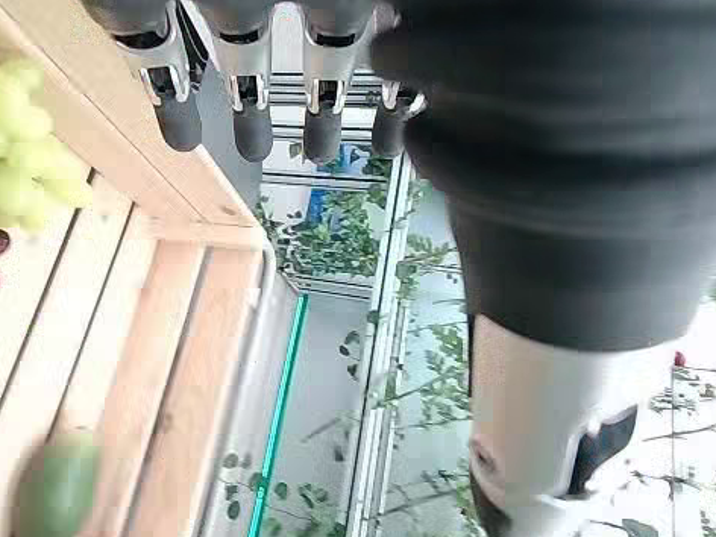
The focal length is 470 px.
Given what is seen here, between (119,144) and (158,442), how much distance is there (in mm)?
254

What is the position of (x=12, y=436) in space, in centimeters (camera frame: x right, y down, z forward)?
(-24.6, 11.9, 31.6)

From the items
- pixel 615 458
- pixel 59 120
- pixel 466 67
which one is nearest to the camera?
pixel 466 67

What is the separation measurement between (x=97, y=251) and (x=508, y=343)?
0.40 m

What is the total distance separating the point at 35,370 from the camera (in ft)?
1.10

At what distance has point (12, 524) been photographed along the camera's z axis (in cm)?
31.8

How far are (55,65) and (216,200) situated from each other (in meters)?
0.17

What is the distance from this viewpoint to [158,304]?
1.468 feet

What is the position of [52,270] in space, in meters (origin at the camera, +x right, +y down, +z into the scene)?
(-0.232, 0.002, 0.345)

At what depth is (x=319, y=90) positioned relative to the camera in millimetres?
176

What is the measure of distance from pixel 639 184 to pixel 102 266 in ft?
1.40

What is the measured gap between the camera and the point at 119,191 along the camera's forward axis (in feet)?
1.36

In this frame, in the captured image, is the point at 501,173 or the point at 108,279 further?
the point at 108,279

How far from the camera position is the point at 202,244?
47.0 centimetres

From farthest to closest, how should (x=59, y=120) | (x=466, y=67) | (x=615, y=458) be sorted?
(x=59, y=120)
(x=615, y=458)
(x=466, y=67)

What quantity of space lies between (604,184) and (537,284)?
2.0cm

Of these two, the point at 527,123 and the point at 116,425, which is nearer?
the point at 527,123

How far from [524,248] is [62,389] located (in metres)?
0.40

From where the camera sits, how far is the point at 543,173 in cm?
6.6

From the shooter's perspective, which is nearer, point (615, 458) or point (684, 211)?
point (684, 211)

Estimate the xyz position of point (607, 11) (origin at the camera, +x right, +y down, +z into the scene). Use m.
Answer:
(0.026, -0.027, 0.054)

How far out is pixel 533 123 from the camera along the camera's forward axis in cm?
6.4

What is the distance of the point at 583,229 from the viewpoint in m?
0.07
